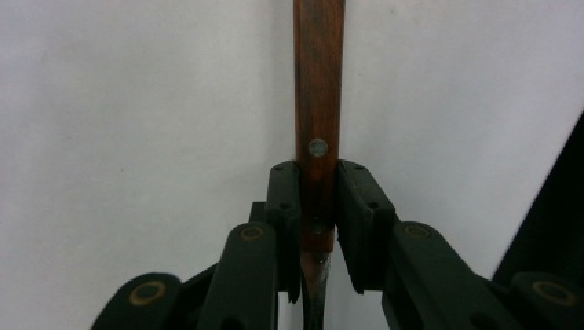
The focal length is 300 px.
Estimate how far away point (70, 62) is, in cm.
10.5
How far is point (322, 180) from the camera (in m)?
0.089
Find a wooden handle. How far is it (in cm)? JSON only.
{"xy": [317, 32], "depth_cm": 7.9}
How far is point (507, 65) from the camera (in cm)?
11.6
